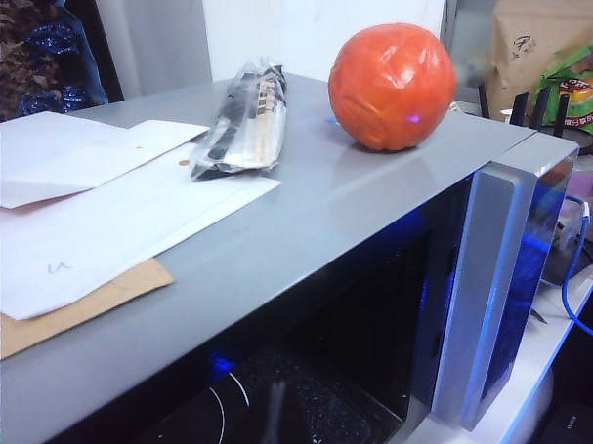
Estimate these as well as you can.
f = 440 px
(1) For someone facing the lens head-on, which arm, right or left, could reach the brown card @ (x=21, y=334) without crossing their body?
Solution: Right
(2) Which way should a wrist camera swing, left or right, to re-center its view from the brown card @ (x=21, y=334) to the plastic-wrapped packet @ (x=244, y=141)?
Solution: Right
